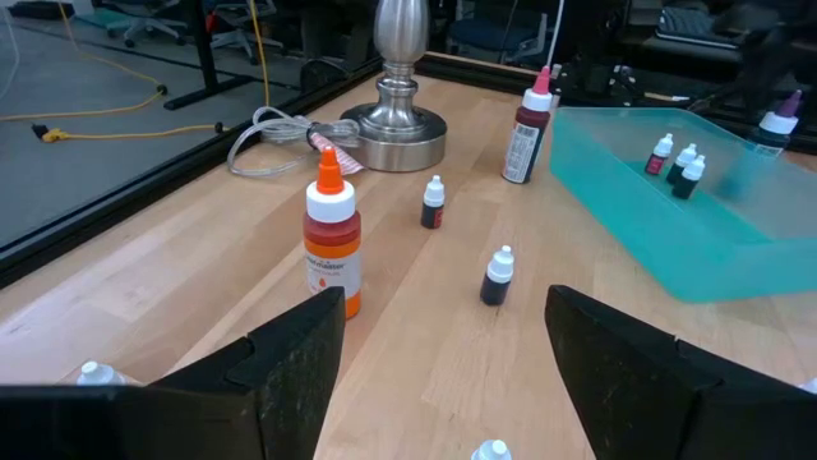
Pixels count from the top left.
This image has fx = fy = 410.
If you sort the orange-topped bottle at 329,217 and the pink-topped bottle at 534,110 by negative x ascending, which is at index 0, the pink-topped bottle at 534,110 or the orange-topped bottle at 329,217?
Answer:
the pink-topped bottle
If the orange-topped bottle at 329,217 and the pink-topped bottle at 534,110 traded places, would the orange-topped bottle at 329,217 then be on the right or left of the pink-topped bottle at 534,110 in the photo?
Answer:
right
